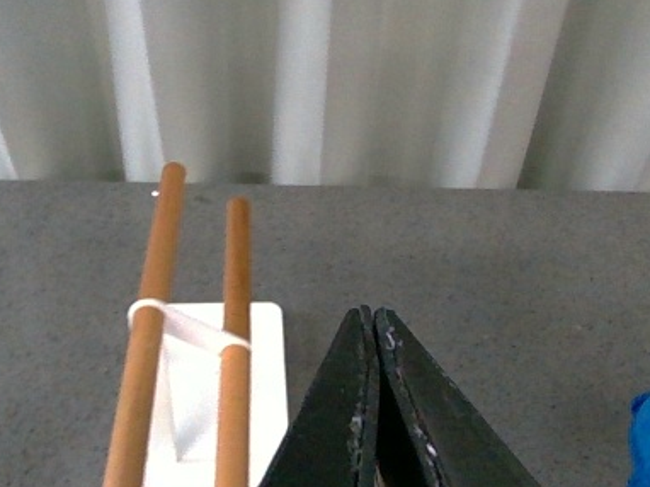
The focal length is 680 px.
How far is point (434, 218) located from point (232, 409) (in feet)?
1.191

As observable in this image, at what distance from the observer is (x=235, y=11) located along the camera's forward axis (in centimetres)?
56.5

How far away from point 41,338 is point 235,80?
28.0 cm

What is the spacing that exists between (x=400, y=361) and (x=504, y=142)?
1.932ft

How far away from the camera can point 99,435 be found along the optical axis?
16.61 inches

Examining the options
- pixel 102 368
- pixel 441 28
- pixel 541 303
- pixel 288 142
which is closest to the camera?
pixel 102 368

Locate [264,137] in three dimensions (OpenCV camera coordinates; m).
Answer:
(-0.058, -0.103, 0.648)

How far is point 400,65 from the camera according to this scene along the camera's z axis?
1.985 feet

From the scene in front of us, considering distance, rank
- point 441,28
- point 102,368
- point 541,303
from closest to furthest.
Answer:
point 102,368
point 541,303
point 441,28

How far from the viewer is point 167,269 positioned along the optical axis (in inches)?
13.52

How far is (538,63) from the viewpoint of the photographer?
0.590 metres

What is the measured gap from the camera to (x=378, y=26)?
0.568 meters

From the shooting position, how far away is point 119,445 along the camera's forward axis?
0.261m

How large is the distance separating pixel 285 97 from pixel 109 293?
0.228 m

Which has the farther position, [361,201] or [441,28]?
[361,201]

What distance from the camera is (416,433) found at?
0.075 metres

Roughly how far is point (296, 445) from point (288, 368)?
1.337ft

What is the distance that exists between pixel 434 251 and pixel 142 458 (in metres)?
0.375

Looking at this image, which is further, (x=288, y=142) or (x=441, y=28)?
(x=288, y=142)

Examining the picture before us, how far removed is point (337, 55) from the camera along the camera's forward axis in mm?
567

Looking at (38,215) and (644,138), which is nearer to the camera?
(38,215)

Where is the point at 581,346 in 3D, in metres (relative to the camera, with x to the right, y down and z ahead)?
(0.188, 0.075, 0.511)

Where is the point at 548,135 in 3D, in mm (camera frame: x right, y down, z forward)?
(224, -109, 684)
